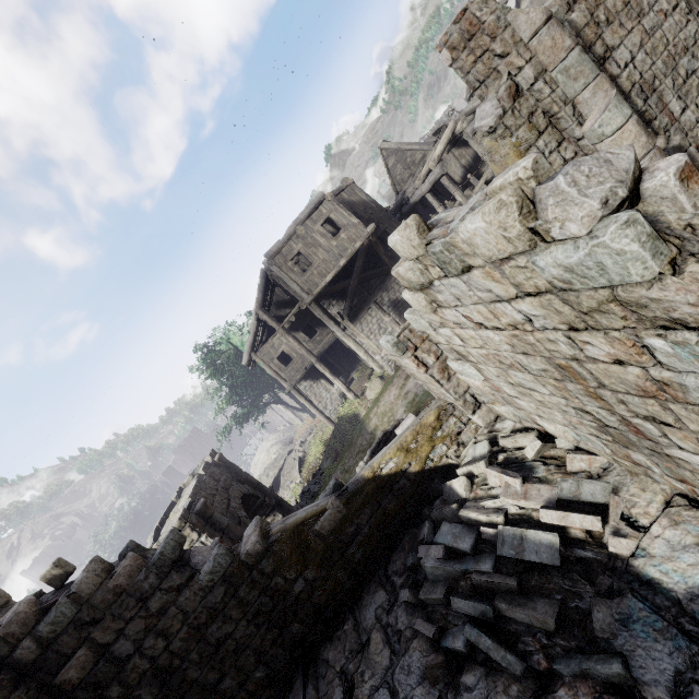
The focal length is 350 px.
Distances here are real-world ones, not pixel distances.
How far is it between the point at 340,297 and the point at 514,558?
17063mm

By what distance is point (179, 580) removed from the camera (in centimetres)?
624

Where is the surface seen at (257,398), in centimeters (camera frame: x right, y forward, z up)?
(-861, 3259, -453)

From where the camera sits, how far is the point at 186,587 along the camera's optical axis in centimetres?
627

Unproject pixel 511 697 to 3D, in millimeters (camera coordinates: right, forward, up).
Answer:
(1808, 3896, -3878)

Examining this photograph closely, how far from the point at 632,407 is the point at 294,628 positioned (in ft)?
22.9

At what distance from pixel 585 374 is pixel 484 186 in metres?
17.1

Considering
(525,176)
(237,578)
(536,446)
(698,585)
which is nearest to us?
(525,176)

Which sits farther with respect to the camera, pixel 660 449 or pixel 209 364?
pixel 209 364

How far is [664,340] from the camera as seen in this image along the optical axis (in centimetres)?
221

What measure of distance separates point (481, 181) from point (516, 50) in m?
12.1

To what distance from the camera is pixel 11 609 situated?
6.02 meters

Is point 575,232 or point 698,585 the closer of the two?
point 575,232

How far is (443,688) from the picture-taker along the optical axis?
4.51 m

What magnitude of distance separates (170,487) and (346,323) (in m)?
80.9

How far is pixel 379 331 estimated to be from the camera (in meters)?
20.8

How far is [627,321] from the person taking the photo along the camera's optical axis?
231cm

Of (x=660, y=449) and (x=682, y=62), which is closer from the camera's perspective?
(x=660, y=449)

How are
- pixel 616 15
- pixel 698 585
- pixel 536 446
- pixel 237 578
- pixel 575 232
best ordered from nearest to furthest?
pixel 575 232, pixel 698 585, pixel 536 446, pixel 237 578, pixel 616 15

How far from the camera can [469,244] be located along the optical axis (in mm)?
2771

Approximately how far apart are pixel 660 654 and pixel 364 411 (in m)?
16.2

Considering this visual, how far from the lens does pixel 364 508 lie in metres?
6.79

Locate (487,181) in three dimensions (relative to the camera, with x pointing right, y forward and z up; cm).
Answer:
(720, 1822, 874)
